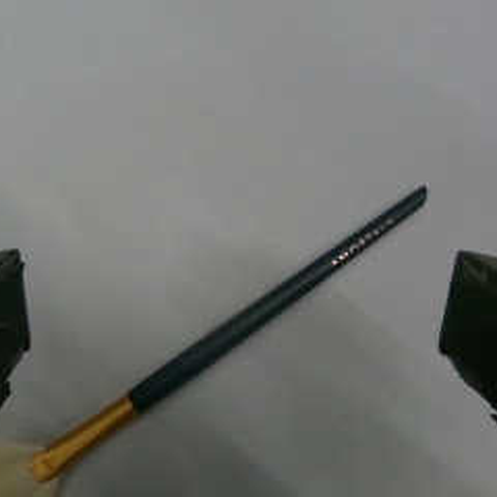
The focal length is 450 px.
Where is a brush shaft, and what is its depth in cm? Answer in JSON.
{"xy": [224, 336], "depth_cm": 13.3}
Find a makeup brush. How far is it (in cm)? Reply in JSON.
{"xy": [11, 471], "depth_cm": 13.4}
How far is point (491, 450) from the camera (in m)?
0.130
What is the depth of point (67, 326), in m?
0.141
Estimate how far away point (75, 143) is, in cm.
14.9
